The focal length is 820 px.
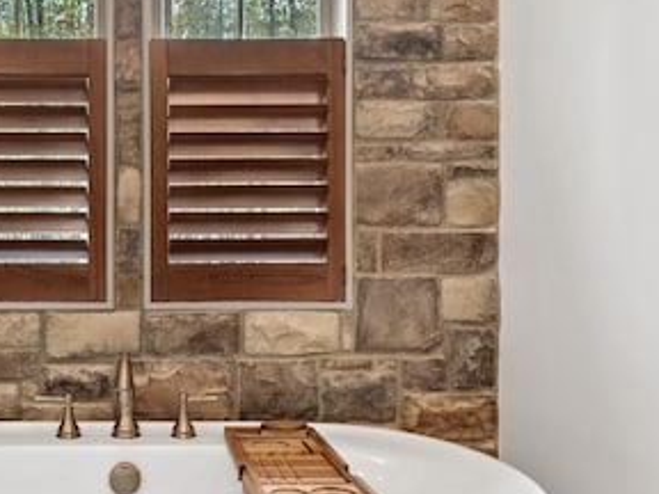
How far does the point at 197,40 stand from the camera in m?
2.29

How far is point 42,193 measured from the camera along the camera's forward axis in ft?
7.27

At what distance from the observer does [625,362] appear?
1.93 metres

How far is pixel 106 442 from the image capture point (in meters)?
2.12

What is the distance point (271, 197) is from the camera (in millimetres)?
2342

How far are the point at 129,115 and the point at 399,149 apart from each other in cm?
78

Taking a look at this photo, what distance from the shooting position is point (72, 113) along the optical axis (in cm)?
223

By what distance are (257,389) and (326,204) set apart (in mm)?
566

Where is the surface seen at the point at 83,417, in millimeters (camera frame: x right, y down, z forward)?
(-701, 489, 2259)

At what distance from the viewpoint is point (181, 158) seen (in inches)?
89.7

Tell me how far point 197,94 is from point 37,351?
867 mm

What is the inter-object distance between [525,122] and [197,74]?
2.96 ft

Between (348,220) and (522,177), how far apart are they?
0.48 m

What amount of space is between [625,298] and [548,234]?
35 centimetres

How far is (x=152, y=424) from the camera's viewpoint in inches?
88.4

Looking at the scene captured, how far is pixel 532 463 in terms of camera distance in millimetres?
2318

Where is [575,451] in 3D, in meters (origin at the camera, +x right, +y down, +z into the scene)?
(0.57, 0.49, 2.12)

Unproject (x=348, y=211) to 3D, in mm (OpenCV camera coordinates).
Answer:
(47, -104, 2405)
